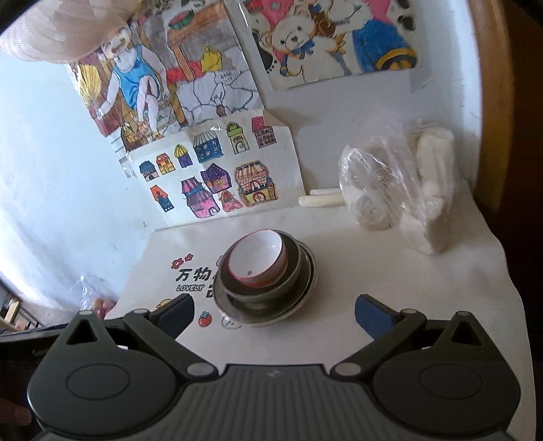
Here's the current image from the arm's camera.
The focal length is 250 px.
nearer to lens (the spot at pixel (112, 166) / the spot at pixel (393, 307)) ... spot at pixel (393, 307)
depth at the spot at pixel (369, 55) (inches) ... 11.9
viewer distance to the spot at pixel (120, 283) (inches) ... 37.9
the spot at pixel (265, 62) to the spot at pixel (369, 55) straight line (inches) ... 6.7
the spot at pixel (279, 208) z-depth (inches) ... 21.5
